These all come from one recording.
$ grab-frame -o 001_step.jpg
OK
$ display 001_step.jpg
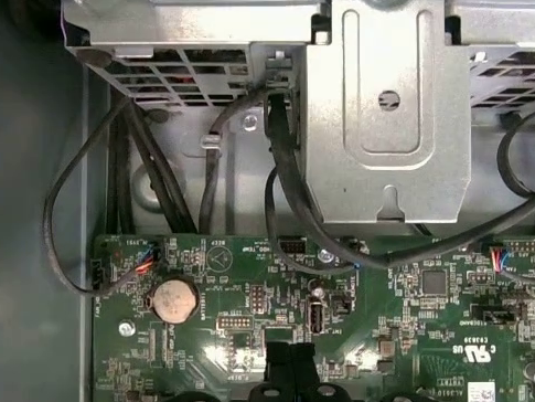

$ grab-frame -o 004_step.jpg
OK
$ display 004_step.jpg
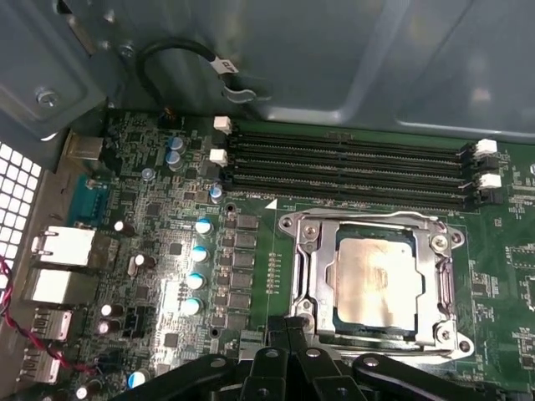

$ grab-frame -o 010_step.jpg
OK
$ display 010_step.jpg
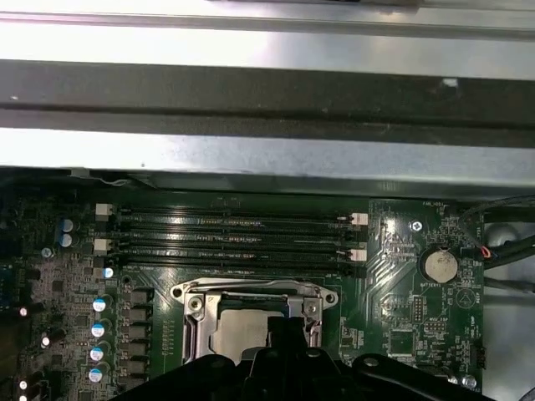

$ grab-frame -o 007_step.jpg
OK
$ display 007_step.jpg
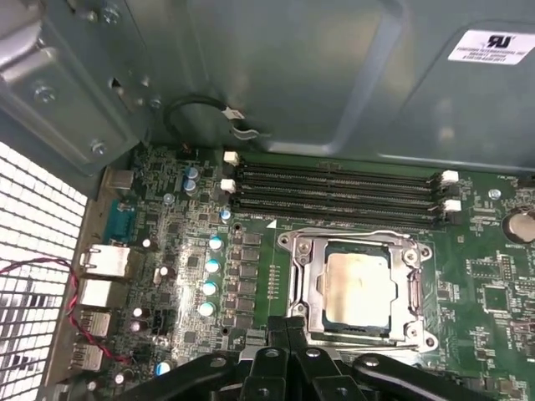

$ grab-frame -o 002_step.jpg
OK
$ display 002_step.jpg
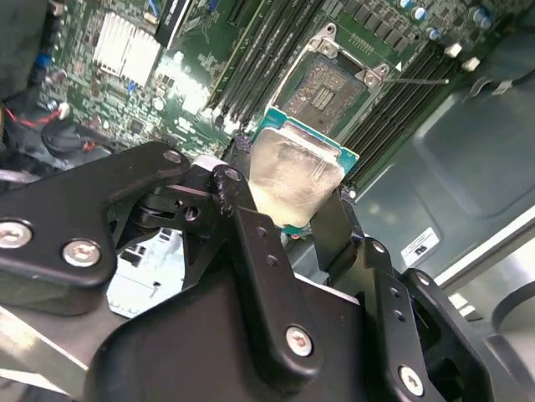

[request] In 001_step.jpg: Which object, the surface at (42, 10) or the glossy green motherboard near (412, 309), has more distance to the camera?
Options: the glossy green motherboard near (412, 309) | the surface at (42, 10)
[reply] the glossy green motherboard near (412, 309)
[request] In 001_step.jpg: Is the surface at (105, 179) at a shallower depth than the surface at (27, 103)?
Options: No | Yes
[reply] No
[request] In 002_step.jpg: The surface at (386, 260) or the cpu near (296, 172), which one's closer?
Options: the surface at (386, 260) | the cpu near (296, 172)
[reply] the surface at (386, 260)
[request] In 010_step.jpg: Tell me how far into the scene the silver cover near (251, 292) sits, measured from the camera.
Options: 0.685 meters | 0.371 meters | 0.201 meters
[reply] 0.201 meters
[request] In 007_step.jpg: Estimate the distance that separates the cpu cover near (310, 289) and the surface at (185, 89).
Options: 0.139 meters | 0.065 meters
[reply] 0.139 meters
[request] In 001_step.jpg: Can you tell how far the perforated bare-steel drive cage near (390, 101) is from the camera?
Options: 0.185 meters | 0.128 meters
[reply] 0.128 meters
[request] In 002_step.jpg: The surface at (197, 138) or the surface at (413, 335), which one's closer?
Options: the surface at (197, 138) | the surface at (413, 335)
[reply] the surface at (413, 335)
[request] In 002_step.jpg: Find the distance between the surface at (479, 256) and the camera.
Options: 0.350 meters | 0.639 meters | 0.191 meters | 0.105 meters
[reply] 0.191 meters
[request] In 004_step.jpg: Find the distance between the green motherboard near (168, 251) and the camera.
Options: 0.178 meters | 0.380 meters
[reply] 0.178 meters
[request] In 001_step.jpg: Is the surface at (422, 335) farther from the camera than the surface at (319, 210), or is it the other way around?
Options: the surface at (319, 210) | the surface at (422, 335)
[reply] the surface at (422, 335)
